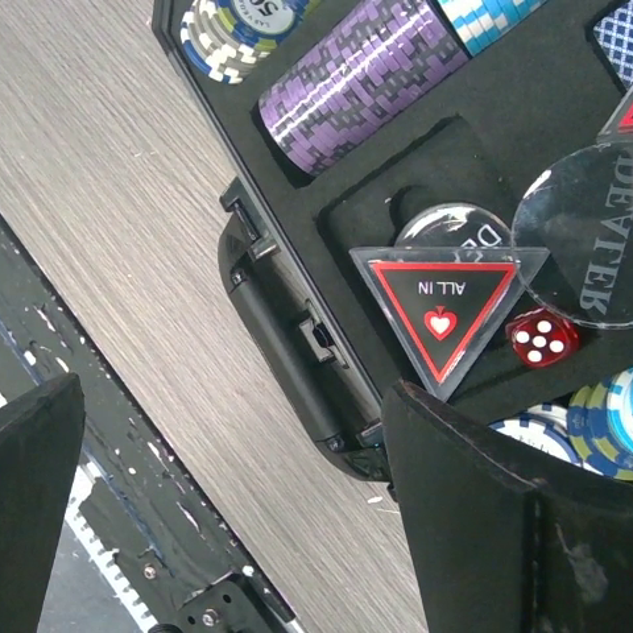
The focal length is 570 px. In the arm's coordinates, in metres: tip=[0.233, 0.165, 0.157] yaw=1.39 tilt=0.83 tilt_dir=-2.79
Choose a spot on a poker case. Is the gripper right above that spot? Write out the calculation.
Poker case: at (518, 111)
Going straight down, the gripper lands at: (350, 329)
Offset right in the picture ≈ 0.057 m
Offset up in the picture ≈ 0.079 m
Picture right, in the arm's axes = (cos(yaw), sin(yaw)) = (cos(1.39), sin(1.39)) = (0.180, 0.984)
Picture up, in the arm's axes = (-sin(yaw), cos(yaw)) = (-0.984, 0.180)
Move = offset right * picture right + offset up * picture up = 0.057 * (0.180, 0.984) + 0.079 * (-0.984, 0.180) = (-0.067, 0.070) m
Goal = tip + move = (0.233, 0.165) + (-0.067, 0.070) = (0.166, 0.235) m
Distance to move = sqrt((-0.067)^2 + 0.070^2) = 0.097 m
Lined up (within 0.02 m)? 0.097 >= 0.02, so no
